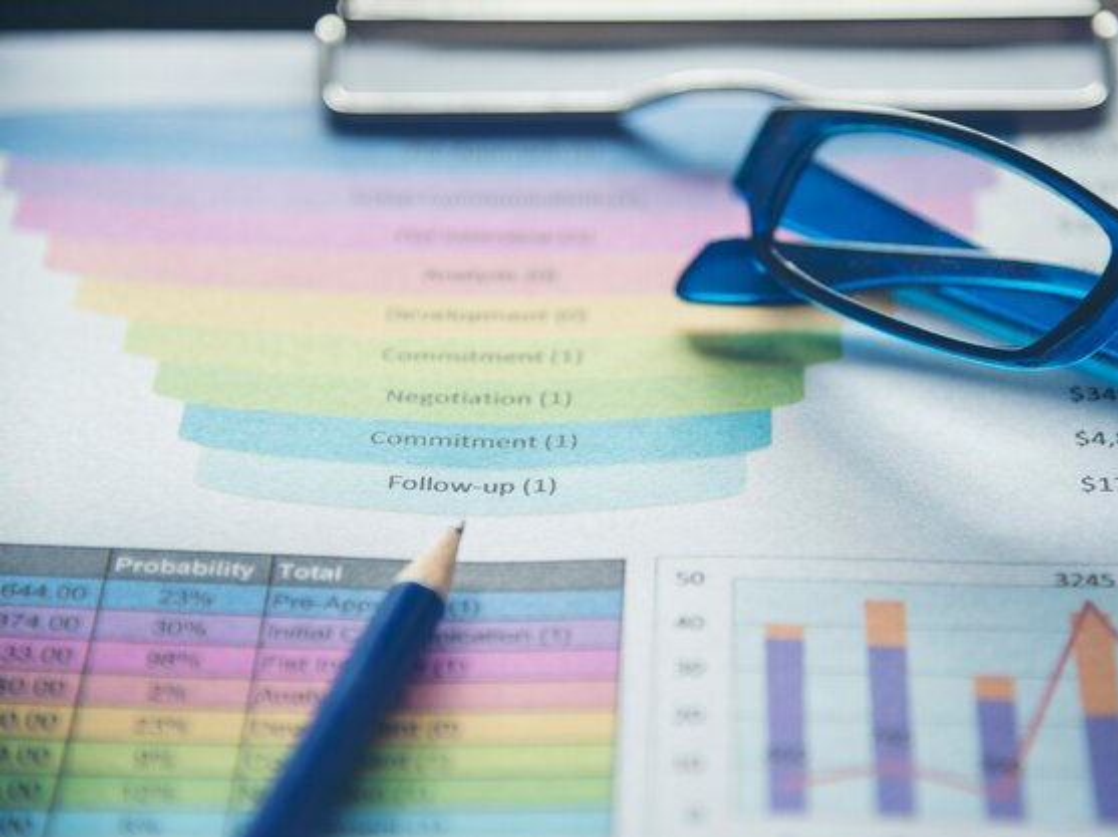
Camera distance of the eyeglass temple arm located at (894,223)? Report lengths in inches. 13.1 in.
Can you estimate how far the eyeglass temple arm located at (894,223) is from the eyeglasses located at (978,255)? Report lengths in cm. 1.8 cm.
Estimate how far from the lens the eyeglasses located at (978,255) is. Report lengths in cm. 32.1 cm.
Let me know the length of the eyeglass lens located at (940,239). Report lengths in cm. 5.0 cm.
